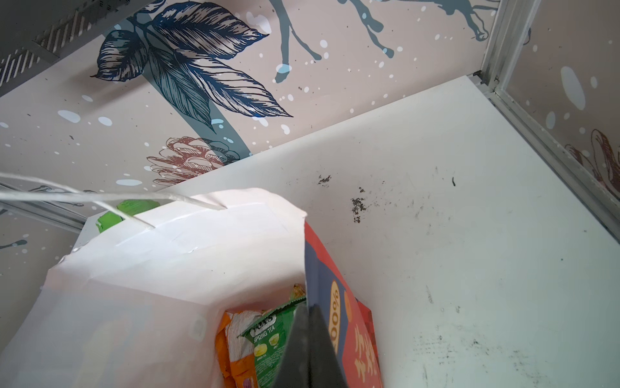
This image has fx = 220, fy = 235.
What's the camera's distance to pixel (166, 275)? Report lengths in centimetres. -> That's 21.2 centimetres.
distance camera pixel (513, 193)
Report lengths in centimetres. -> I'd say 31.8 centimetres.
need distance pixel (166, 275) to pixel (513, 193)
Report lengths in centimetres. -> The distance is about 45.8 centimetres.
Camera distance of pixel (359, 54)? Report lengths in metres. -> 0.422 metres.
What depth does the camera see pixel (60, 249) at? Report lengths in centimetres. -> About 66.4 centimetres from the camera.
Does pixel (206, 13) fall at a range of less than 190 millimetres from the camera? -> no
